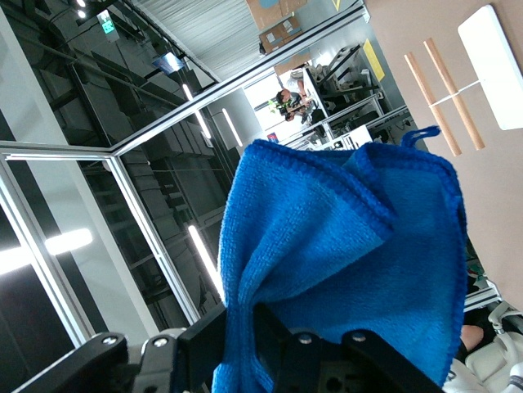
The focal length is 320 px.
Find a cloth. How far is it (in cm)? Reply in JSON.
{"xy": [346, 241], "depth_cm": 12.5}
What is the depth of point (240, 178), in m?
0.132
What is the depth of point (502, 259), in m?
0.979
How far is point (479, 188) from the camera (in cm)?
91.6
